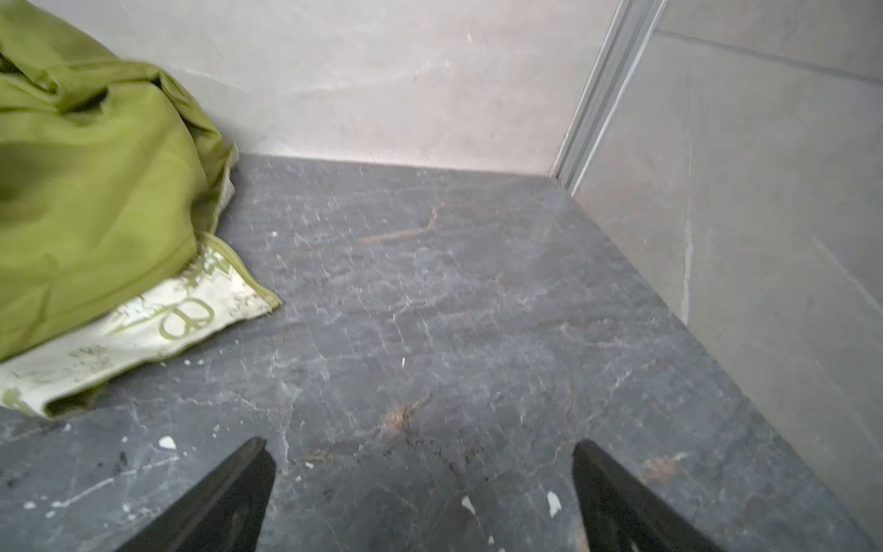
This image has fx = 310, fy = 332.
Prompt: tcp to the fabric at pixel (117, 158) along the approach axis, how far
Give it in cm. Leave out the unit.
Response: 18.7

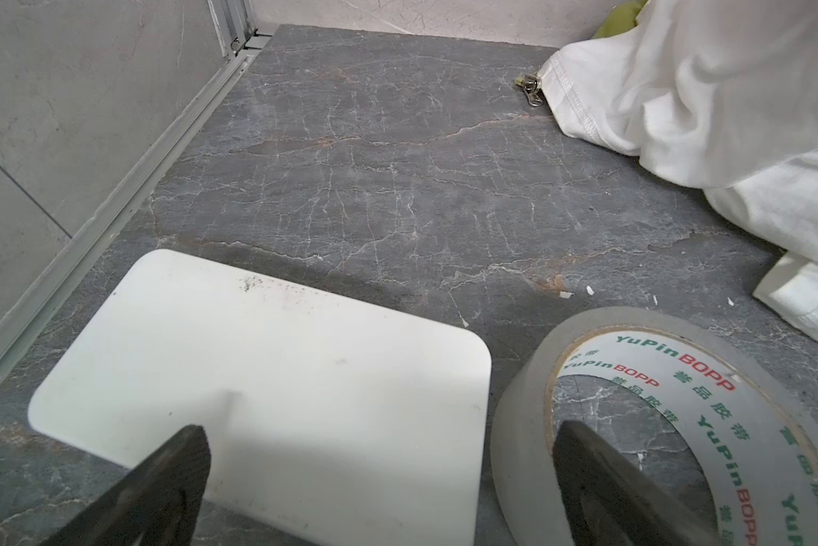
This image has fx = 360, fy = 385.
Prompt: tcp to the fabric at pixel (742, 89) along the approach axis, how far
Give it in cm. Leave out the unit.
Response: 14.1

